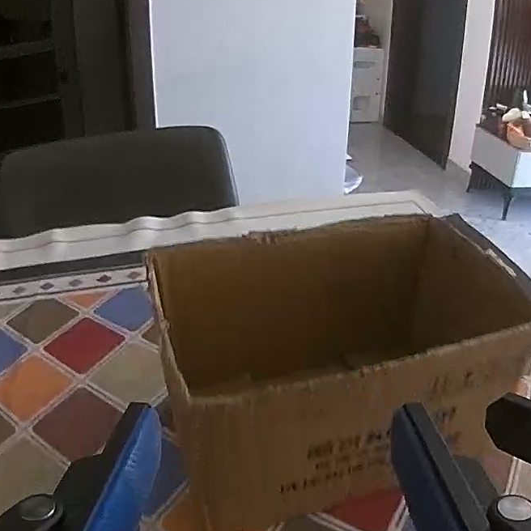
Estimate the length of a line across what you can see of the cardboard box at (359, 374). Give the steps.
True span: about 19.6 cm
Opposite edges: (331, 225), (381, 487)
Span in the image = sqrt((381 - 331)^2 + (487 - 225)^2) = 267 px
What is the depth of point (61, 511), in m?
0.08
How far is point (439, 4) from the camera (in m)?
2.78
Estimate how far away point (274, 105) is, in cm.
143.1
